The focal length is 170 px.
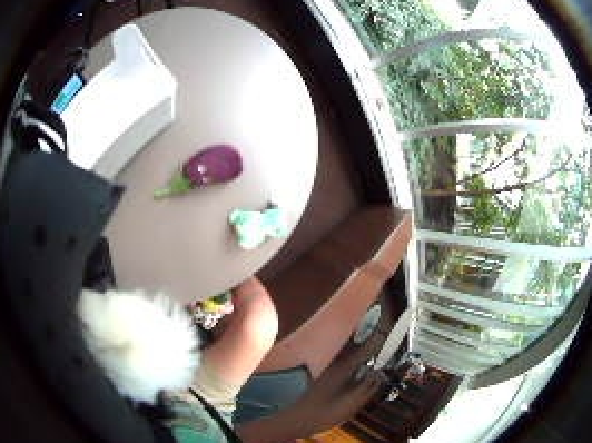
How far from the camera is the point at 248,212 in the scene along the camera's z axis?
1.417ft

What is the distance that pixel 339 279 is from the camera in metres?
0.868

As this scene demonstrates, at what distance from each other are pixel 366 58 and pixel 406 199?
4.349ft

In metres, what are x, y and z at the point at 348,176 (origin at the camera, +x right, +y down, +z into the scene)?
(0.443, -0.370, 1.343)

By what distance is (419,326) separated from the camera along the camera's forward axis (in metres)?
2.673

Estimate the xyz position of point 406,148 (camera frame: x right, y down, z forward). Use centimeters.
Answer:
(101.6, -64.8, 125.8)

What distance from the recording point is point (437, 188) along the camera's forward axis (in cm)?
126.5

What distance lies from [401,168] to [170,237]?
167.2cm

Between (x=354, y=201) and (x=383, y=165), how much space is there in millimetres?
398

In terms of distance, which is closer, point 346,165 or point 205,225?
point 205,225

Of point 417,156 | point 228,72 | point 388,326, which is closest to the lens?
point 228,72

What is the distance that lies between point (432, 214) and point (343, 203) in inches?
42.15

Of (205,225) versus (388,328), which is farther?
(388,328)

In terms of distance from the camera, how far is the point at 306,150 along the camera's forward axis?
0.521 m

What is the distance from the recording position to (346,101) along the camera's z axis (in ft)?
3.527

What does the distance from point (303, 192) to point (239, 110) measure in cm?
32.0

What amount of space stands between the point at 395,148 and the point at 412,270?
1.582 m

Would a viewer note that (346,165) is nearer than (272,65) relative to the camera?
No

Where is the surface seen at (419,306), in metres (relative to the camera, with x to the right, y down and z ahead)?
(2.197, 1.624, 2.439)

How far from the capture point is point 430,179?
1270 mm

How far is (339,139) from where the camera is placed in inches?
49.32

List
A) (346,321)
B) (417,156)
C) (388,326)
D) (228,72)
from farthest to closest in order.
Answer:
(388,326), (417,156), (346,321), (228,72)

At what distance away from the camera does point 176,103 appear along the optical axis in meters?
0.293
